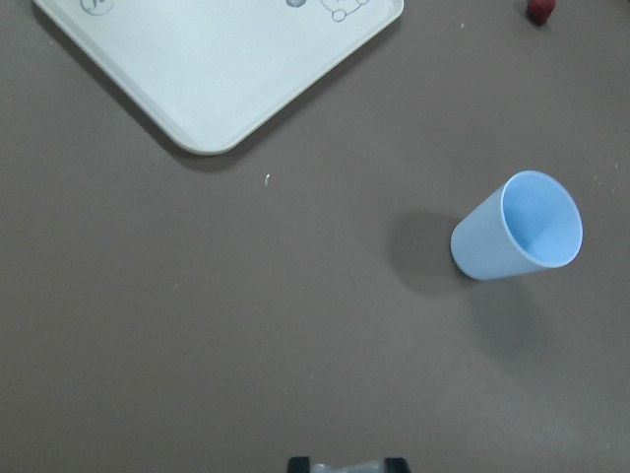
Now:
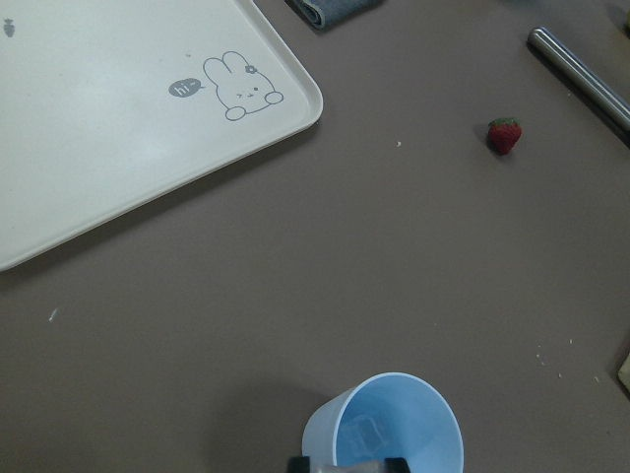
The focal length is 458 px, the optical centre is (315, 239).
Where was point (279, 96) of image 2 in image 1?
out of view
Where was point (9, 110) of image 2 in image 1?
[181, 33]
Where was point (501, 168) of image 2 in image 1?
[543, 37]
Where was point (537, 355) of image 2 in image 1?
[594, 177]
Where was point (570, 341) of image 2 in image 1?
[616, 166]
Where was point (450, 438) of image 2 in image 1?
[568, 214]
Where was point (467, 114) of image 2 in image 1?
out of view
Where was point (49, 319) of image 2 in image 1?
[265, 184]
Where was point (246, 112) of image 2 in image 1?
[346, 13]
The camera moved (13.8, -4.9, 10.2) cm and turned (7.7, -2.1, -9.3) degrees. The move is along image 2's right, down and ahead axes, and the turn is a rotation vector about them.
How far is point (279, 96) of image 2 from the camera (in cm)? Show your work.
In image 1: out of view, so can't triangulate
Estimated depth ≈ 40.5 cm
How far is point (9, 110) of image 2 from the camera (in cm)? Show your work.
In image 1: (181, 33)
Lens distortion: small
Corrected for the turn = (181, 33) rotated by (-7.7, 2.1, 9.3) degrees = (233, 88)
Disparity in x = 233 − 9 = 224 px
Pixels from centre = 233 − 315 = -82 px
Depth = (focal length × move right − pixels from centre × move ahead) / disparity = (458 × 13.8 − (-82) × 10.2) / 224 = (6320.4 − (-836.4)) / 224 = 7156.8 / 224 = 31.9 cm
